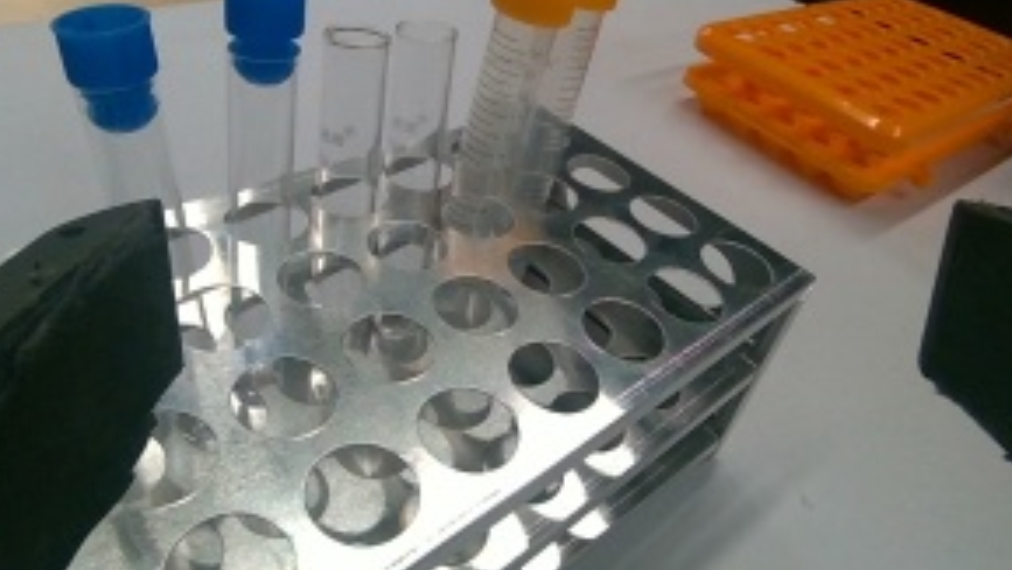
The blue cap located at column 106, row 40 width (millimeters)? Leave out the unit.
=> 14
